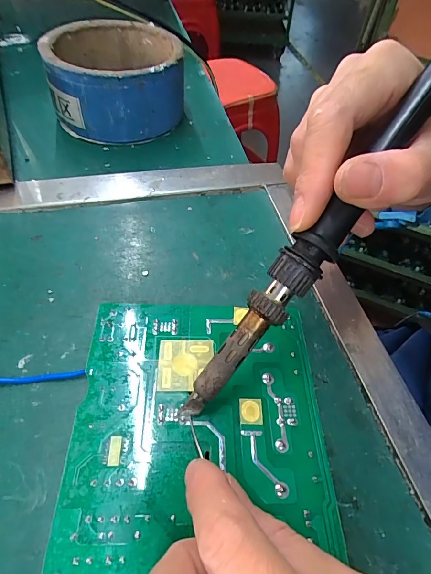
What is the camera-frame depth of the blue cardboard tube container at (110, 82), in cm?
33.6
